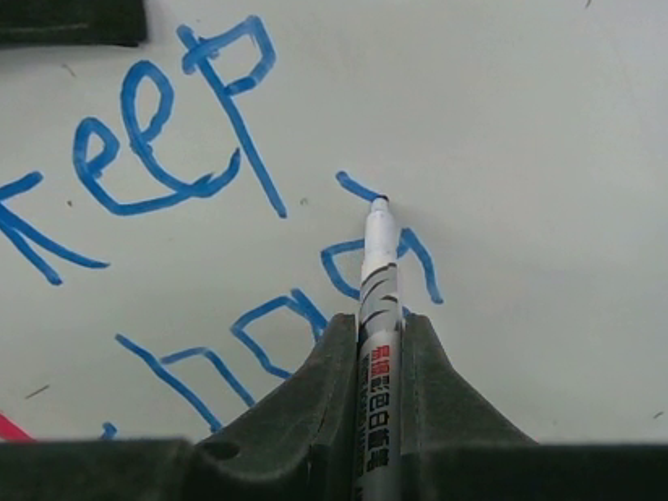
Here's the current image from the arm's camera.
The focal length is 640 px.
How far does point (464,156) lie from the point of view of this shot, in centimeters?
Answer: I'd estimate 18.2 cm.
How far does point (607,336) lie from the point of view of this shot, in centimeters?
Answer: I'd estimate 21.6 cm.
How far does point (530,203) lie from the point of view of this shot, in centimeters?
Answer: I'd estimate 19.0 cm.
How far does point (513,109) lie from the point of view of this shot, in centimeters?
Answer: I'd estimate 17.6 cm.
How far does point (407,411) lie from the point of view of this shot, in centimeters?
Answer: I'd estimate 9.4 cm.
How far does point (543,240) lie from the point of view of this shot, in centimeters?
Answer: I'd estimate 19.6 cm.
